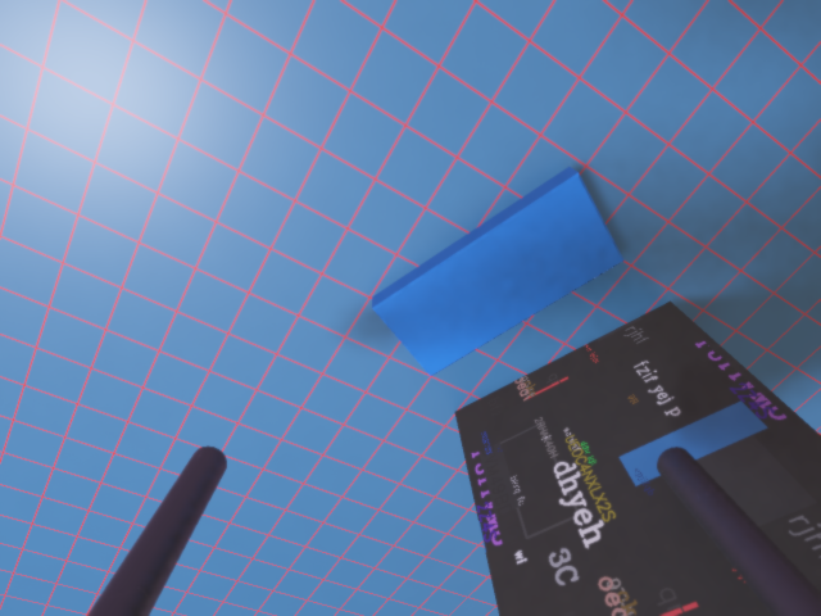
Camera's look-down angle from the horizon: 61°
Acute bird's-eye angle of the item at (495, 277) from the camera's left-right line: 35°
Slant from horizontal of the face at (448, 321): 0°
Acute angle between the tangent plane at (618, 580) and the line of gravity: 0°
